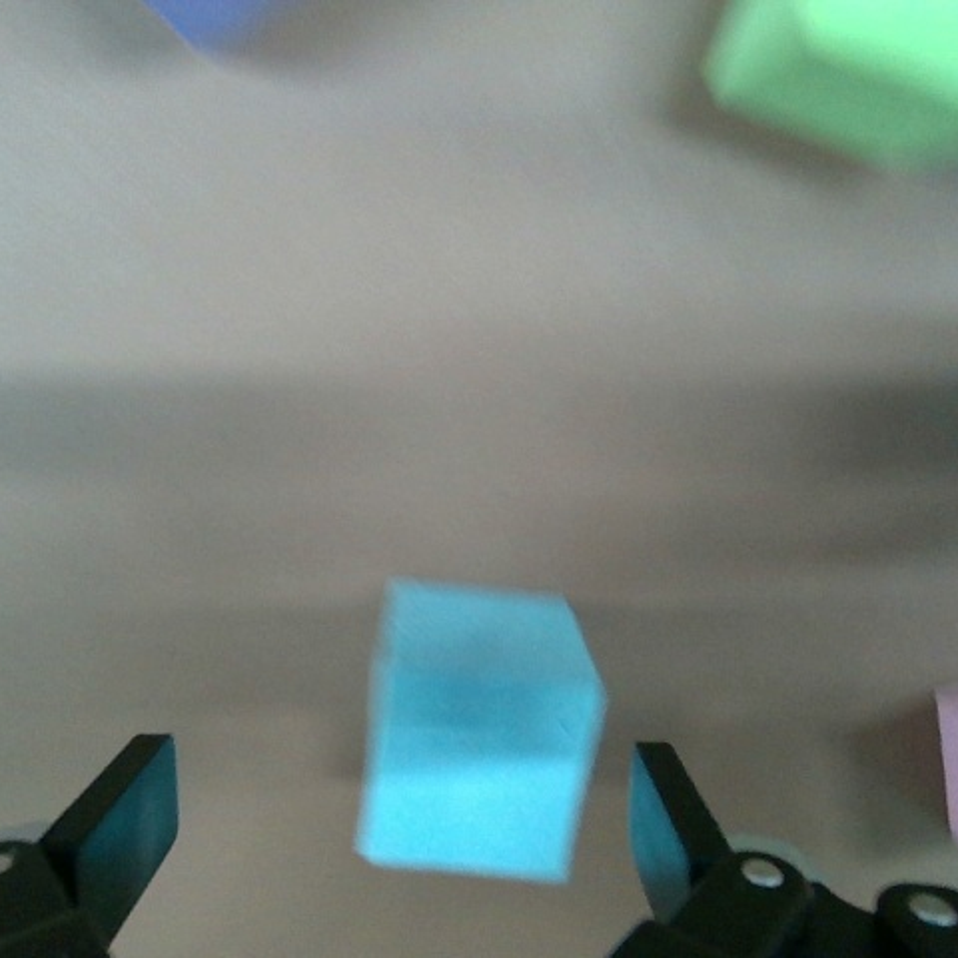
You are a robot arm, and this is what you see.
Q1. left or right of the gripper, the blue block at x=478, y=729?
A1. Right.

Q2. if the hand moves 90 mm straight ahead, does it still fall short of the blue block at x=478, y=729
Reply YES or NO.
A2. NO.

